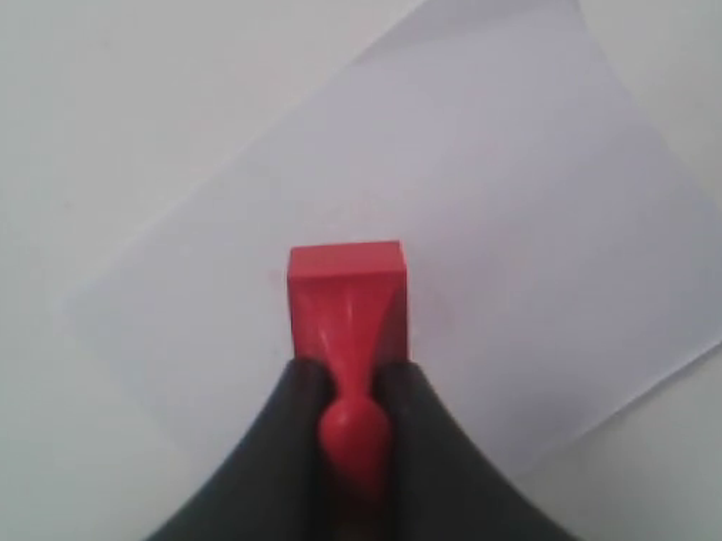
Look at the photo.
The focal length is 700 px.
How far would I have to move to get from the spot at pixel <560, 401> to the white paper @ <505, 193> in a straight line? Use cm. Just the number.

5.5

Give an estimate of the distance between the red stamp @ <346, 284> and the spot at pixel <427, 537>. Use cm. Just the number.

5.0

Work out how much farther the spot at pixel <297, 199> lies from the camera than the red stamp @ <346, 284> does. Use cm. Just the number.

5.5

